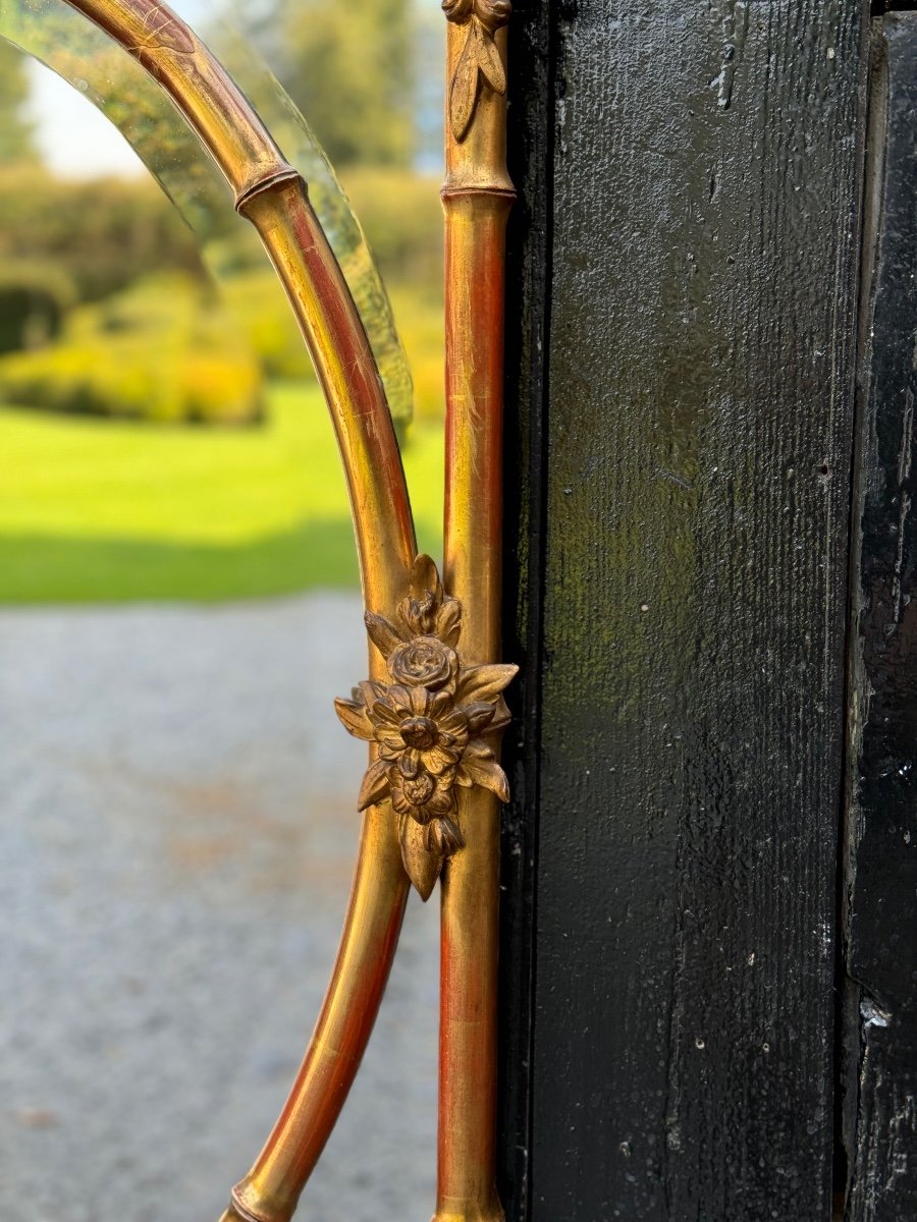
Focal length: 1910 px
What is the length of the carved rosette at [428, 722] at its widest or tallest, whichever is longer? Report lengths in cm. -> 13 centimeters.
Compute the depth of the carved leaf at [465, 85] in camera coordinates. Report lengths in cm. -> 72 centimeters.
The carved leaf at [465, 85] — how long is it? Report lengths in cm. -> 5 centimeters.
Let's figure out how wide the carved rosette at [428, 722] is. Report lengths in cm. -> 6 centimeters.
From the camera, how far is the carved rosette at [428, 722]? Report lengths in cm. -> 73 centimeters.
